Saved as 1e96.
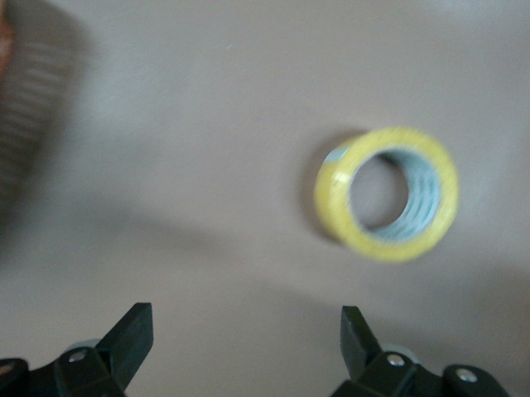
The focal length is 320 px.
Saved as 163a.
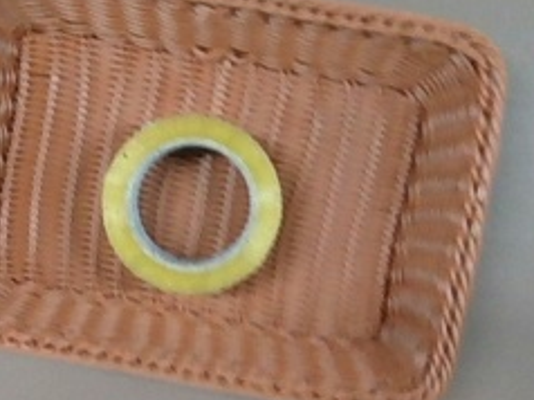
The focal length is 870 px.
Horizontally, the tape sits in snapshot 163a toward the left.
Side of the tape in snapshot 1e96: right.
